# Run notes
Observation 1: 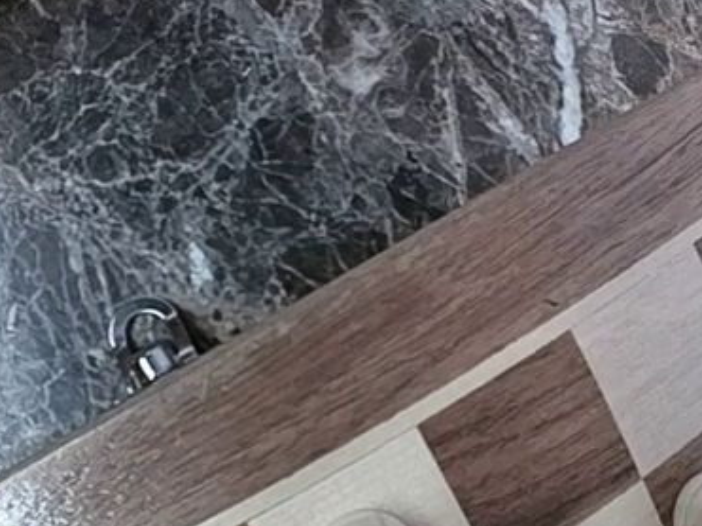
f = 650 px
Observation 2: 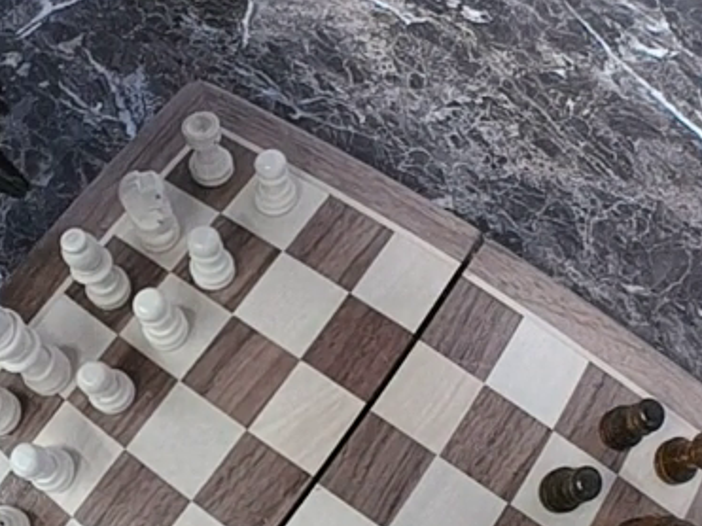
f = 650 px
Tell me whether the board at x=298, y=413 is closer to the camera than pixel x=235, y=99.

yes

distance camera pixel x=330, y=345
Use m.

0.226 meters

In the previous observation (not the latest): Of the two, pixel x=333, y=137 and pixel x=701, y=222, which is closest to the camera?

pixel x=701, y=222

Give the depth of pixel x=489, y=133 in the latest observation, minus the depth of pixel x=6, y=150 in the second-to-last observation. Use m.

0.180 meters

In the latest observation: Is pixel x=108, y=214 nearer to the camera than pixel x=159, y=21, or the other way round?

pixel x=108, y=214

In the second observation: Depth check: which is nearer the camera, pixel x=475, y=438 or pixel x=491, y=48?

pixel x=475, y=438

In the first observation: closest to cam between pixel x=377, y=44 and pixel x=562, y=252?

pixel x=562, y=252

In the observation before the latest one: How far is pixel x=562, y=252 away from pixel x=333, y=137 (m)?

0.052 meters

